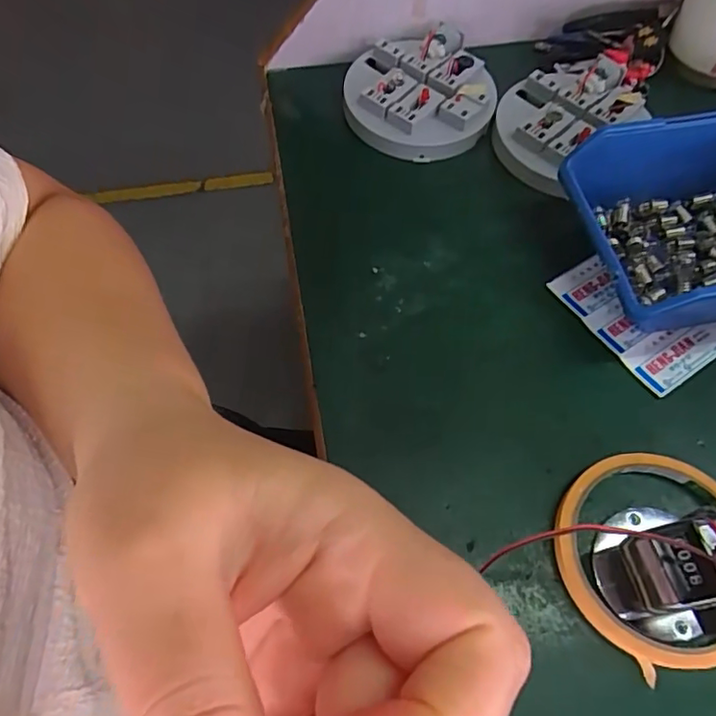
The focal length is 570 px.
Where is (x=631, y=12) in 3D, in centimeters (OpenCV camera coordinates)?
(20.0, -25.3, 40.9)

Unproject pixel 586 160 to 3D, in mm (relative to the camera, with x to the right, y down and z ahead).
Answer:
(128, -111, 318)

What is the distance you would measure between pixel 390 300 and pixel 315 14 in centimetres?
21.9

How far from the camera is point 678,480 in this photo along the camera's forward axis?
280mm

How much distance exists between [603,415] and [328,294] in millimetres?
160

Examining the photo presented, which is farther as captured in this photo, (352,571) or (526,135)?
(526,135)

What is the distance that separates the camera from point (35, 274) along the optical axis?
232mm

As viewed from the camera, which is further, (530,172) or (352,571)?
(530,172)

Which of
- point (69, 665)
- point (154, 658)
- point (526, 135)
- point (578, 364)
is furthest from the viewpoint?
point (526, 135)

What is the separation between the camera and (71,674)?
26.3cm

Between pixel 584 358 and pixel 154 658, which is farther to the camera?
pixel 584 358

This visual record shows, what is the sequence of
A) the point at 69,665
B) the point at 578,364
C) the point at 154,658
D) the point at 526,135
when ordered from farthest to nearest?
the point at 526,135 > the point at 578,364 > the point at 69,665 > the point at 154,658

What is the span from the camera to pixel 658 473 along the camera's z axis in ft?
0.92

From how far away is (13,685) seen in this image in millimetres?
208

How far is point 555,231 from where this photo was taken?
13.76 inches

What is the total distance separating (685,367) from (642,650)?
0.15 meters

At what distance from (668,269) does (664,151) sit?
0.07 meters

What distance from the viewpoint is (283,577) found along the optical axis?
0.12 m

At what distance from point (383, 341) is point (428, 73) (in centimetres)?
20.0

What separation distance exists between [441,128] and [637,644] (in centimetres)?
30.7

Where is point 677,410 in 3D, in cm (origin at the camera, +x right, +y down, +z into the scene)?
(16.5, 2.7, 29.9)

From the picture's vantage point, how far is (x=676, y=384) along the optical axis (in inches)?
12.02

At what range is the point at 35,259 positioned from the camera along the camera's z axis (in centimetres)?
23.9
